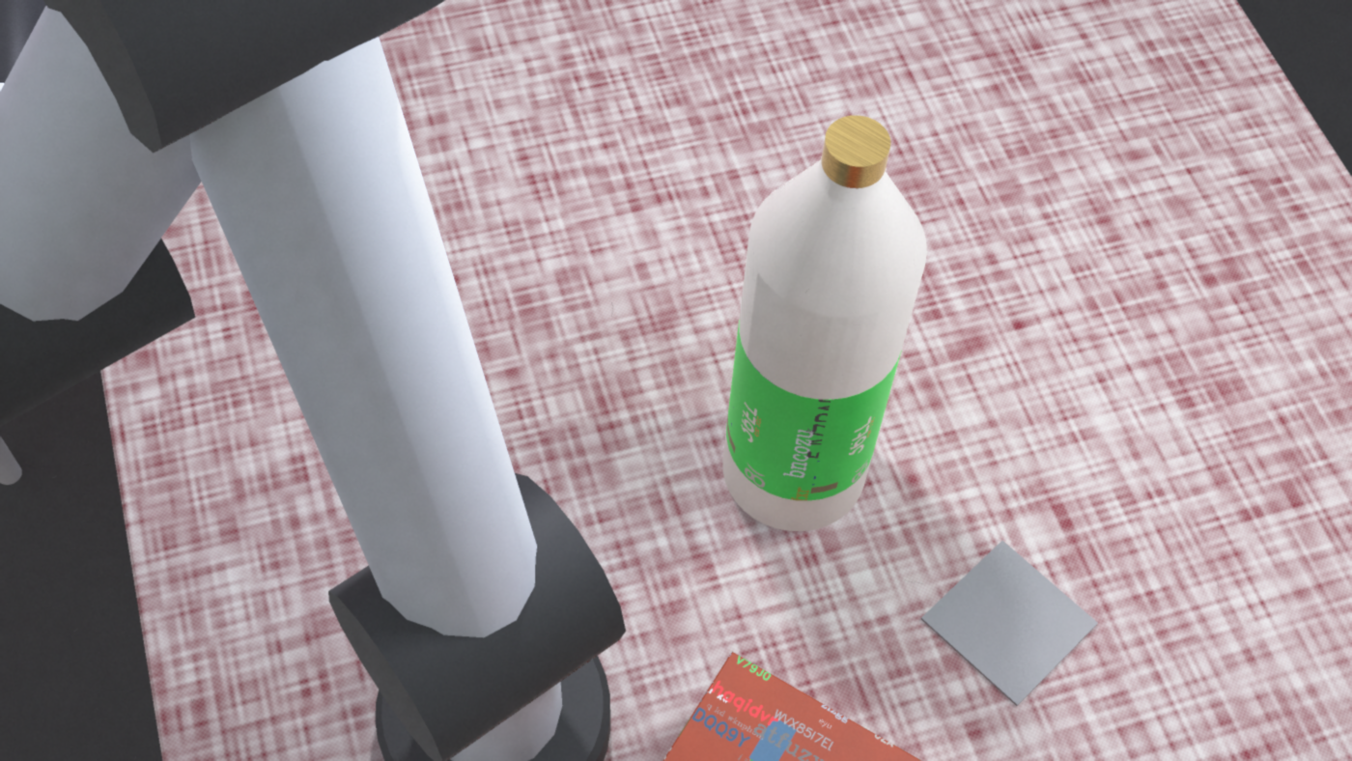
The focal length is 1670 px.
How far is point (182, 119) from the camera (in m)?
0.507
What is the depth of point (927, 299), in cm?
108.9
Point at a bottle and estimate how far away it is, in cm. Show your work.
Pixel: (821, 331)
Opposite edges: (742, 300), (902, 344)
Size in the image = sqrt((902 - 742)^2 + (344 - 300)^2) = 166 px
Actual size ≈ 8.4 cm
Distance from the camera = focal length * actual size / size in the image = 1670 * 8.4 / 166 = 84.5 cm
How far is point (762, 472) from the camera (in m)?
0.952
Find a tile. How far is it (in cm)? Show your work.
Pixel: (1009, 622)
Opposite edges: (963, 579), (1056, 664)
Size in the image = sqrt((1056 - 963)^2 + (664 - 579)^2) = 126 px
Actual size ≈ 7.2 cm
Distance from the camera = focal length * actual size / size in the image = 1670 * 7.2 / 126 = 95.4 cm
